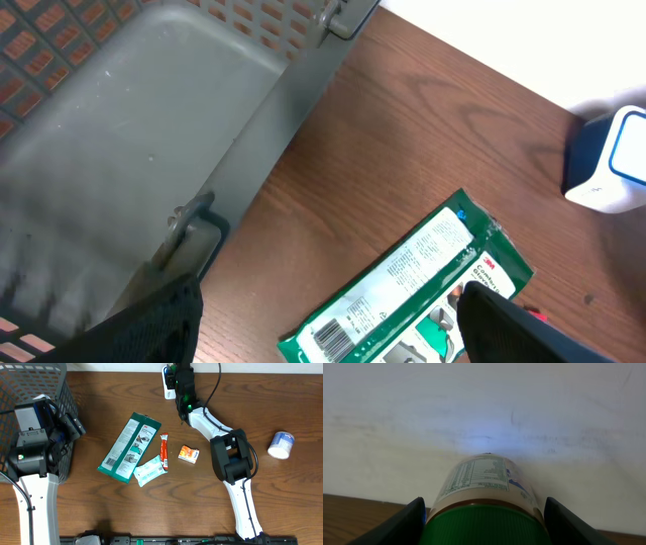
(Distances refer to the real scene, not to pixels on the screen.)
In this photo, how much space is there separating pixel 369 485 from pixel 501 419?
0.233 m

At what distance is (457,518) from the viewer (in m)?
0.067

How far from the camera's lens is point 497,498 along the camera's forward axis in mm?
74

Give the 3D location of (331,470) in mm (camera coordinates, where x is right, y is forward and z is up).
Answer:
(-232, 249, -26)

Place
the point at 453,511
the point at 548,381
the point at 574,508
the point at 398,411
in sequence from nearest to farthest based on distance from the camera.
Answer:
1. the point at 453,511
2. the point at 548,381
3. the point at 398,411
4. the point at 574,508

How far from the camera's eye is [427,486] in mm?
232

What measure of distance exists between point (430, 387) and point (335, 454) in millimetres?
185

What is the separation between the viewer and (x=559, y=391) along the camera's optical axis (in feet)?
0.442

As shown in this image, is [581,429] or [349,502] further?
[349,502]

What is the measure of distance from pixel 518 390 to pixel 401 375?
0.107 m

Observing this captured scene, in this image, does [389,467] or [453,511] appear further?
[389,467]

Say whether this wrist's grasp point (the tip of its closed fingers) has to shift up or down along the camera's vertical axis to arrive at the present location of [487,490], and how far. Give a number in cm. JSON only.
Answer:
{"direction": "up", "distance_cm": 1.7}

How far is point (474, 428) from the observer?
168 millimetres

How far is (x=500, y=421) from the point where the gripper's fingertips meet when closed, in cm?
9.3

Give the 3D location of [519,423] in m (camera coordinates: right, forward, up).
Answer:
(0.035, 0.156, 0.028)

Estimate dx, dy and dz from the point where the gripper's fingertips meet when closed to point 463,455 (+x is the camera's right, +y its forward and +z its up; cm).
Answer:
(-2.3, 9.4, 3.2)

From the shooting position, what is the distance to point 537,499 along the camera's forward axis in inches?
8.27

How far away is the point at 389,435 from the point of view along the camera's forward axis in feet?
0.625

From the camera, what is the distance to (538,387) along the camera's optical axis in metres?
0.136

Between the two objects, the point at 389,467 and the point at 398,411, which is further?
the point at 389,467

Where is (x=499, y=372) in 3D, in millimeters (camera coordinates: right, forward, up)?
(13, 134, 66)

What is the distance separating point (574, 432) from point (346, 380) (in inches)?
8.94

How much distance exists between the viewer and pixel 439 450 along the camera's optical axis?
19.1 cm

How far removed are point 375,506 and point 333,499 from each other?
0.274ft

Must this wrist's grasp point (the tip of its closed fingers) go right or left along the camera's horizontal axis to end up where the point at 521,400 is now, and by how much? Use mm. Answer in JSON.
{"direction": "right", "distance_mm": 34}

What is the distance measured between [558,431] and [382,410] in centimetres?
18.2

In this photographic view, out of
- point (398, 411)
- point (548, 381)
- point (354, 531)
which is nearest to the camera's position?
point (548, 381)
